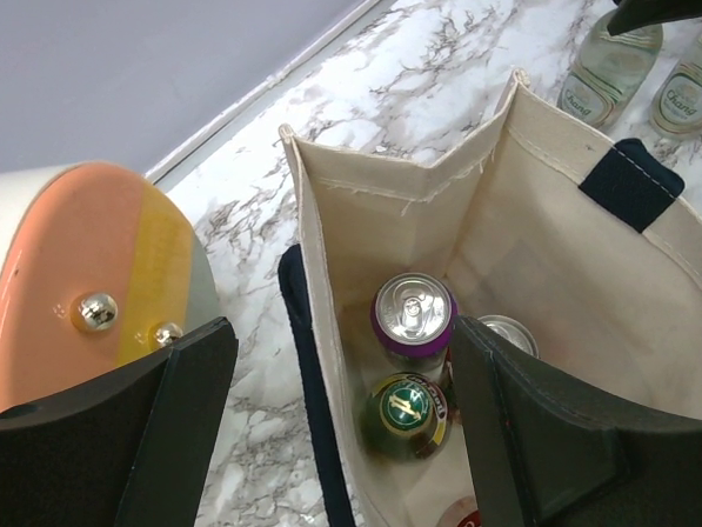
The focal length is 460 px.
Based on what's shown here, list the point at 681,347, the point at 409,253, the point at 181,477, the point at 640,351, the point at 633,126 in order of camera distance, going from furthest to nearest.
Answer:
the point at 633,126 > the point at 409,253 > the point at 640,351 > the point at 681,347 > the point at 181,477

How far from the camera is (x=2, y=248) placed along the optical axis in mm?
223

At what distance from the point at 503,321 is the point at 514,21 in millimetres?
433

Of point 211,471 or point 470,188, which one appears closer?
point 470,188

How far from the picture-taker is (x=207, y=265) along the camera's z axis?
0.419 m

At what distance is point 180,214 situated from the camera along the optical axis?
37.6 cm

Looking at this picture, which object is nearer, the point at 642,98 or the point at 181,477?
the point at 181,477

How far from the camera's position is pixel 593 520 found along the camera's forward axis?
62 millimetres

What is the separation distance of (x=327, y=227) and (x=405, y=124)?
292 millimetres

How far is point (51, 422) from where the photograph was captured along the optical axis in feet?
0.220

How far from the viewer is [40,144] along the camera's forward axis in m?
0.444

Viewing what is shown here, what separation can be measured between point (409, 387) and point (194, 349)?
15.2 cm

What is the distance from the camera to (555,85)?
525 mm

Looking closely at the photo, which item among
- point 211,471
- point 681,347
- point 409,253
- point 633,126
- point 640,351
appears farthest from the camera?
point 633,126

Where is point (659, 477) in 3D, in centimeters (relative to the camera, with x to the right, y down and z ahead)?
(3.4, 2.3, 4.8)

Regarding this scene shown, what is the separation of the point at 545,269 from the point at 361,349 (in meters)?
0.190

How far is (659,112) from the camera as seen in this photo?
0.465 m

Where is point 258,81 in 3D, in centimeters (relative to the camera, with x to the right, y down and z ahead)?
(-11.6, -22.6, 57.8)

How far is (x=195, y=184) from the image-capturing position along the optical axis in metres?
0.533

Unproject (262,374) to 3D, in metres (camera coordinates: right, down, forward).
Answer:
(-0.084, 0.106, 0.442)

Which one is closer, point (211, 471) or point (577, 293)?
point (577, 293)

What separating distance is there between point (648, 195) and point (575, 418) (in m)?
0.188

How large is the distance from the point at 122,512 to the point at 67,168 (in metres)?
0.244
